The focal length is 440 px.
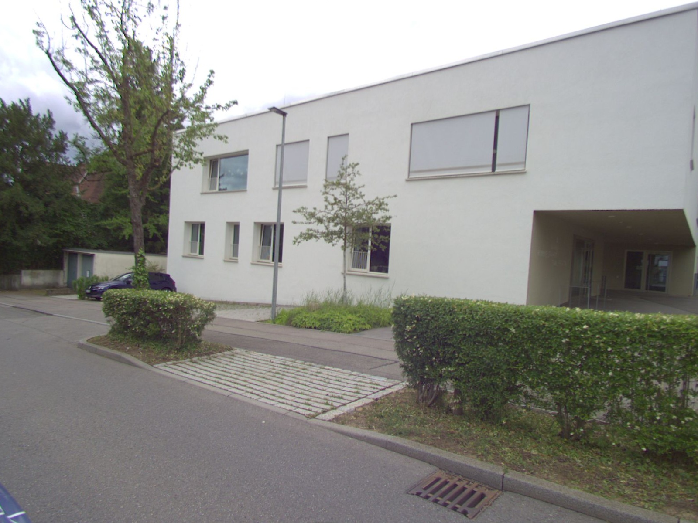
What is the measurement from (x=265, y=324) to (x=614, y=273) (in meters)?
24.5

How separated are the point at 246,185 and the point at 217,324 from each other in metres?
9.91

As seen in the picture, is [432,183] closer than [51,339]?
No

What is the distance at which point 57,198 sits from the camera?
29.2 meters

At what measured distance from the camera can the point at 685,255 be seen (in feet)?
84.3

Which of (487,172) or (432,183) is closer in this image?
(487,172)

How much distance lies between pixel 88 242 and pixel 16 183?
219 inches

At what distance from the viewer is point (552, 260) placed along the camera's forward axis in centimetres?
1447

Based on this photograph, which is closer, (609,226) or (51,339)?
(51,339)

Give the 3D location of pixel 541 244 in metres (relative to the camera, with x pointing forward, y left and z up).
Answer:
(13.32, -5.73, 0.48)

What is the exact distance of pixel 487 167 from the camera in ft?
43.9

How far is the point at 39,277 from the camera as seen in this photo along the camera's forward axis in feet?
90.9

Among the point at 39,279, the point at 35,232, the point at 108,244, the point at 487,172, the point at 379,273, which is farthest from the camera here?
the point at 108,244

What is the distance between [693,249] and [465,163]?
19.6 metres

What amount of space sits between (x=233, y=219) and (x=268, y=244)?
2109 millimetres

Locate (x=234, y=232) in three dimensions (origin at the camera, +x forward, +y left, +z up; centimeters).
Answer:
(2198, 585, 142)

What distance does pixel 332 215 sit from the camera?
45.5ft

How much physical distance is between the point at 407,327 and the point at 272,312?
5683mm

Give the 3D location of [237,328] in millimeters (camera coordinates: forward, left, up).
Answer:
(11003, 2871, -1677)

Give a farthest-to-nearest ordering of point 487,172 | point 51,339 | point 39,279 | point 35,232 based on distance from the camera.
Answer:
point 39,279
point 35,232
point 487,172
point 51,339

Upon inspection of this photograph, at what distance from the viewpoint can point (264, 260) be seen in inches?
791

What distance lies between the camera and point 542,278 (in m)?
13.7

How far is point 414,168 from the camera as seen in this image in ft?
49.0
